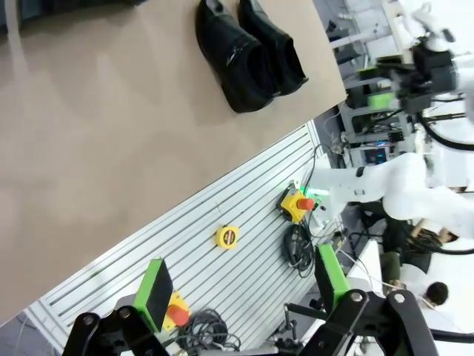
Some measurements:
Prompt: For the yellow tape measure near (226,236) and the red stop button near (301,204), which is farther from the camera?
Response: the red stop button

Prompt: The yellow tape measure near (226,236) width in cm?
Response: 6.1 centimeters

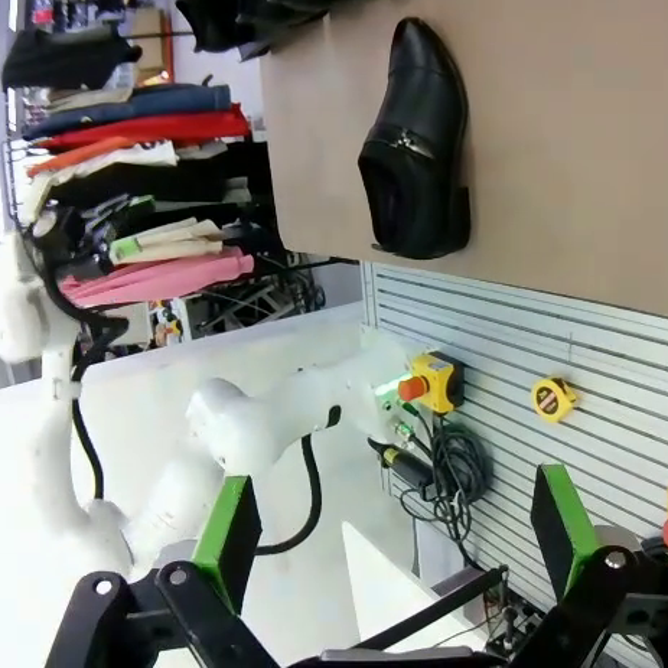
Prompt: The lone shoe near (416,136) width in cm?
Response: 10.3 centimeters

